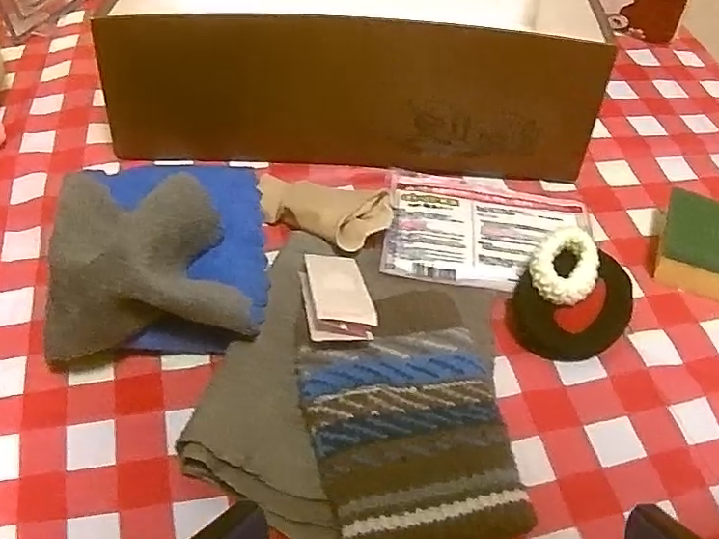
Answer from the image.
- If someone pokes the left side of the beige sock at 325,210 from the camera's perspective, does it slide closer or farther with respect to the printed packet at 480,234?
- Closer
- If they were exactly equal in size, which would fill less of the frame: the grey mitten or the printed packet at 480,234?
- The printed packet
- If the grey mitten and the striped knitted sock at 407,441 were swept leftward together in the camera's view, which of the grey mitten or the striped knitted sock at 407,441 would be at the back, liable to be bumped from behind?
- The striped knitted sock
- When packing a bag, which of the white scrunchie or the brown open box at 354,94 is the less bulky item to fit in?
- The white scrunchie
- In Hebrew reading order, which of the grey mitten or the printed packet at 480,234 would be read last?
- The grey mitten
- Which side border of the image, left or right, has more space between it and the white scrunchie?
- Left
